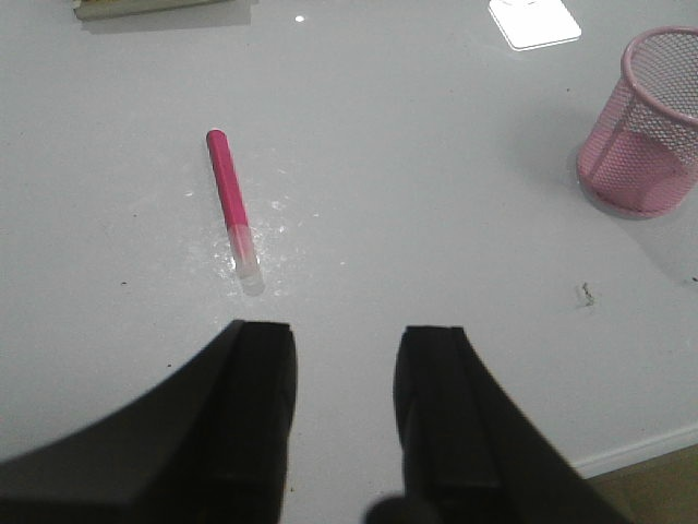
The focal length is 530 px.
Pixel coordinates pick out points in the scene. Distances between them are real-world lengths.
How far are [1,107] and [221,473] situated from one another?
1.604 ft

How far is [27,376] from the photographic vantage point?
0.334 meters

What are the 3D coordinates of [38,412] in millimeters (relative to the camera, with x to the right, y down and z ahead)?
(-186, 104, 323)

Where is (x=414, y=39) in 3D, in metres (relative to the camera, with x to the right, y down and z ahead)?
(0.060, -0.181, 0.492)

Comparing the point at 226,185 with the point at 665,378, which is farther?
the point at 226,185

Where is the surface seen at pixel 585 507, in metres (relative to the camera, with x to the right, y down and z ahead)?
(0.030, 0.034, 0.068)

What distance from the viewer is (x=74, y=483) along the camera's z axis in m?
0.063

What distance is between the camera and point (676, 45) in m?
0.352

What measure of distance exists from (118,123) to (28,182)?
81 mm

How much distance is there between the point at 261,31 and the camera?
0.500 metres

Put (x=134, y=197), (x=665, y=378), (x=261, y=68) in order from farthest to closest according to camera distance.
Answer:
(x=261, y=68), (x=134, y=197), (x=665, y=378)

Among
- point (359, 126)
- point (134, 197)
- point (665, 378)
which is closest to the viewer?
point (665, 378)

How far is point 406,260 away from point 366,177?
0.254ft

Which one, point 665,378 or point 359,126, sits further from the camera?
point 359,126

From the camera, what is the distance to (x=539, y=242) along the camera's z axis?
38.0 centimetres

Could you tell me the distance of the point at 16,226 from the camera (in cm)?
39.2

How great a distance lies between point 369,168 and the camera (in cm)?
41.6

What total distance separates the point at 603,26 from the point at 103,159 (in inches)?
17.87

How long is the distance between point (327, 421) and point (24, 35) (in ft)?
1.487

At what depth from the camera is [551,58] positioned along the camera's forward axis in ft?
1.563

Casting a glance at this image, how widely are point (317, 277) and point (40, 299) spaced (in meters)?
0.185

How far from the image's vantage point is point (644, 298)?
35.8 centimetres

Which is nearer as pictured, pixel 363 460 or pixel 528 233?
pixel 363 460
